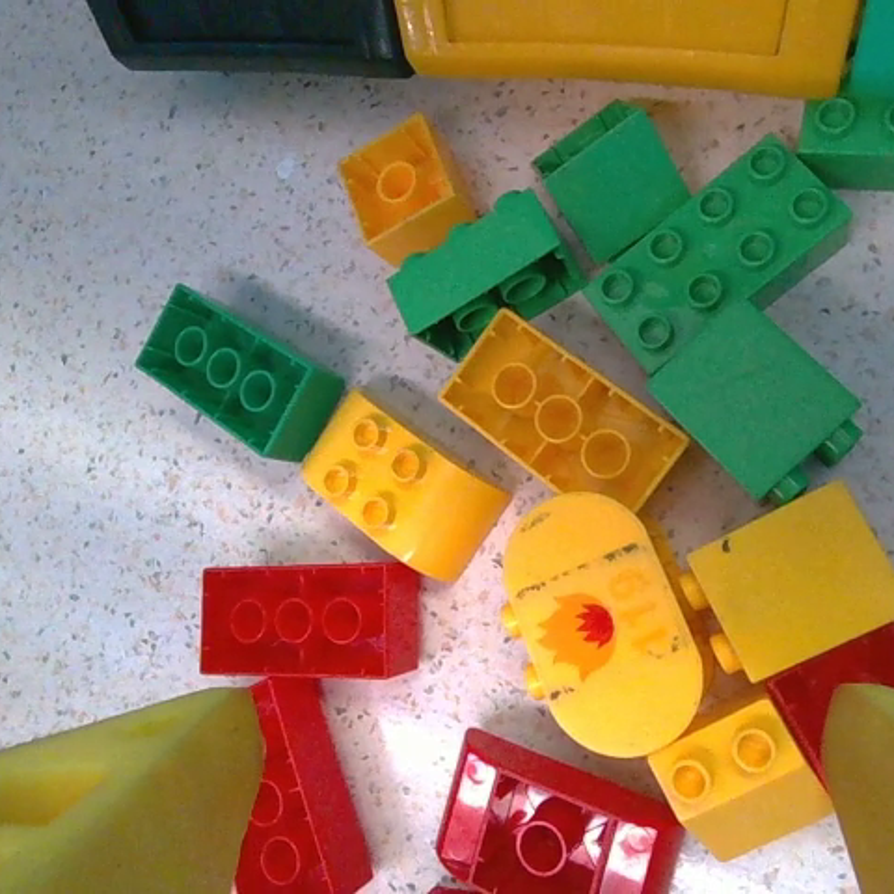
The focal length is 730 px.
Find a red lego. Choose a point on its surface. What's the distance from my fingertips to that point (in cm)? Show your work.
Where the fingertips would meet: pixel (540, 725), depth ≈ 9.3 cm
Red lego: pixel (297, 619), depth ≈ 21.1 cm
Forward = object depth - fingertip depth = 21.1 - 9.3 = 11.8 cm
Right of the fingertips ≈ -6.9 cm
Down from the fingertips ≈ 1.3 cm
Total distance = √(forward² + right² + down²) = √(11.8² + (-6.9)² + 1.3²) = 13.7 cm
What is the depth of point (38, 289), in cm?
29.4
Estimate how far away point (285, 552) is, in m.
0.240
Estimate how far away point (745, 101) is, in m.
0.210
